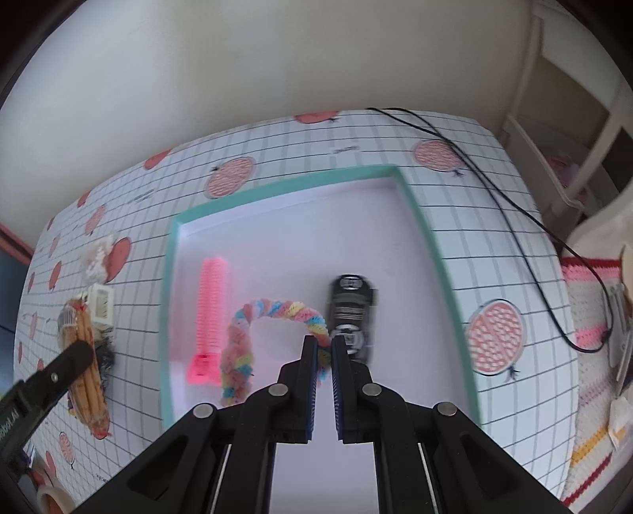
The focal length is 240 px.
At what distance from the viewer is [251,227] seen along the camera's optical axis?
22.7 centimetres

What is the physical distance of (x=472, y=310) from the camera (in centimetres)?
17.5

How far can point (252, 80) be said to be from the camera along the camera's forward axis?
0.285 m

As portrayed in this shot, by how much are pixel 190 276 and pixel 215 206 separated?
73mm

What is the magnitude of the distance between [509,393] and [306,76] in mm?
477

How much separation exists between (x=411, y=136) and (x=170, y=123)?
1.412ft

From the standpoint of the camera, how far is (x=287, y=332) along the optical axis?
18.6cm

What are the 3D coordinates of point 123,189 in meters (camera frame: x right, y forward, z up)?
(-0.369, 0.319, 0.168)

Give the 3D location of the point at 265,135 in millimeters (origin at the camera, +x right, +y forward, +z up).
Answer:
(-78, 294, 202)

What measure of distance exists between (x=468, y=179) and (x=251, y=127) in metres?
0.309

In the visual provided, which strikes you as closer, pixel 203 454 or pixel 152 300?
pixel 203 454

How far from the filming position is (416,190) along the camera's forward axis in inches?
8.93

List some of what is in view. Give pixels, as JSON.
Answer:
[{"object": "rope", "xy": [273, 310]}]

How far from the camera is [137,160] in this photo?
39.1 cm

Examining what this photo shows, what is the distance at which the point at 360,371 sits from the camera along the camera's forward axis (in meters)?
0.092

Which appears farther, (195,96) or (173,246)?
(195,96)

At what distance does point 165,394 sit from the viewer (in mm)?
152

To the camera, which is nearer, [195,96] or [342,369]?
[342,369]
